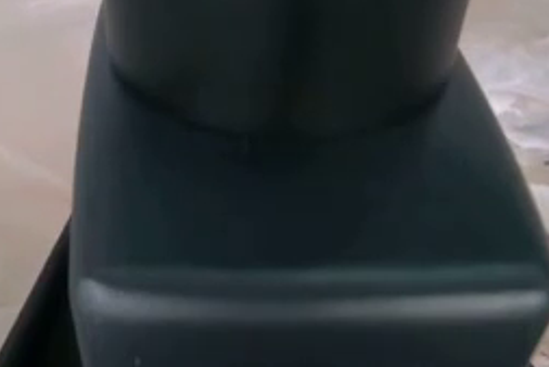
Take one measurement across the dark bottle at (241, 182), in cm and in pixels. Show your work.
Physical size ~ 3.8 cm
Opposite edges: (77, 182), (524, 182)
Size in the image = 524 - 77 = 447 px
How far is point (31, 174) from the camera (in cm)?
17.0
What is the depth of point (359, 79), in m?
0.059
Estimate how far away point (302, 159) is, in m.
0.060
